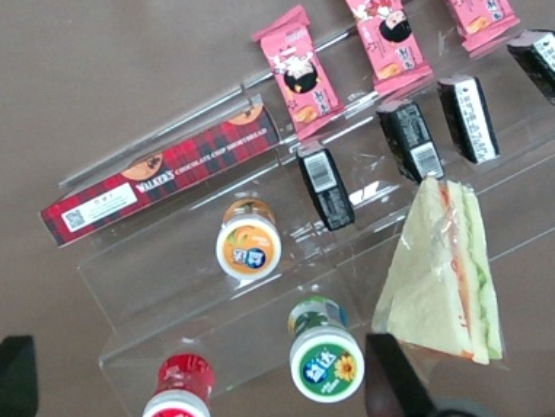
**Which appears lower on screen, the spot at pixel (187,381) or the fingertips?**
the spot at pixel (187,381)

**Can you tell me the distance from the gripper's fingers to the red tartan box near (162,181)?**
about 15.1 in

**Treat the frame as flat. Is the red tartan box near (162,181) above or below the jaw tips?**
above

